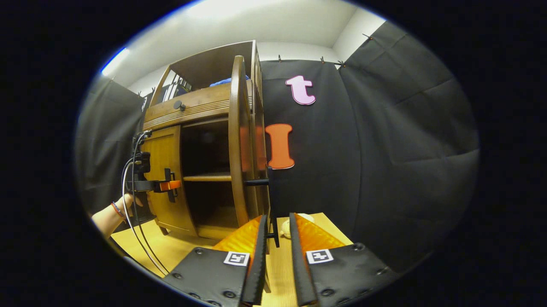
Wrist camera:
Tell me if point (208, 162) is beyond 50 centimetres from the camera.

Yes

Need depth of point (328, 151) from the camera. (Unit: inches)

About 34.1 inches

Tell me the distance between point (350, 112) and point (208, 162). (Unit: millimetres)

About 1060 millimetres

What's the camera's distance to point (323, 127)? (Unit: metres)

About 0.875 metres

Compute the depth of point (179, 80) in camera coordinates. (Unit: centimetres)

About 68.1 centimetres

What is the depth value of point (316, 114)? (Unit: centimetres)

About 88.2 centimetres

